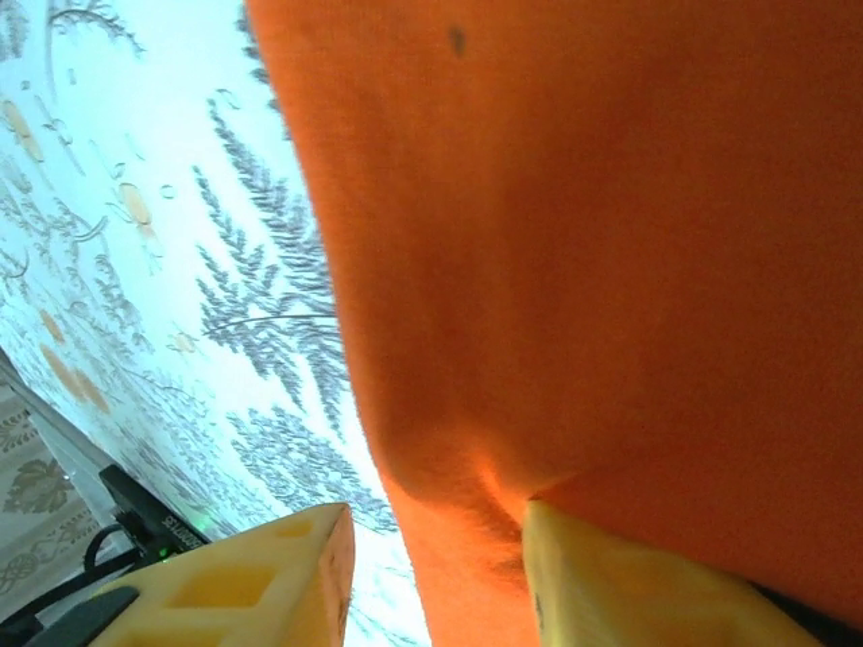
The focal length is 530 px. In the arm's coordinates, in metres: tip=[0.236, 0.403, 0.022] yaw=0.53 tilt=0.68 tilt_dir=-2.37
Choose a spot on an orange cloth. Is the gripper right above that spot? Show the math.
Orange cloth: pixel (588, 205)
Spot straight below the gripper: (464, 498)
Gap right in the picture ≈ 0.013 m
Gap up in the picture ≈ 0.058 m
Picture right, in the arm's axes = (cos(yaw), sin(yaw)) = (cos(0.53), sin(0.53)) = (0.863, 0.506)
Picture up, in the arm's axes = (-sin(yaw), cos(yaw)) = (-0.506, 0.863)
Move = gap right * picture right + gap up * picture up = 0.013 * (0.863, 0.506) + 0.058 * (-0.506, 0.863) = (-0.018, 0.057) m
New position = tip + move = (0.236, 0.403) + (-0.018, 0.057) = (0.218, 0.460) m
Distance to move = sqrt((-0.018)^2 + 0.057^2) = 0.060 m
Lined up (within 0.02 m)? 0.060 >= 0.02, so no
